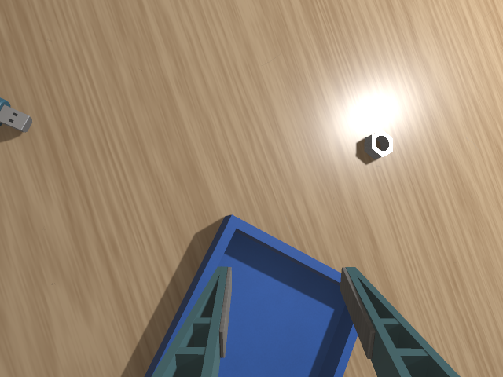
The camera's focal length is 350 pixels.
### Along the gripper's pointing direction, would the point at (111, 178) lie beyond a 5 cm advance?
Yes

### Looking at this photo, what's the depth of the nut near (383, 143)?
About 23.8 cm

### Operator check: the nut near (383, 143) left or right of TCP?
Right

### To reach the point at (206, 155), how far do I go left or right, up or down, forward or back?
Left: 3.8 cm, up: 1.5 cm and forward: 10.5 cm

### In the wrist view, how should the gripper be shifted to sit in line with the point at (111, 178)?
Left: 8.5 cm and up: 0.7 cm

### The point at (156, 204) — how far ahead of the fingertips along the approach axis?
About 8.5 cm

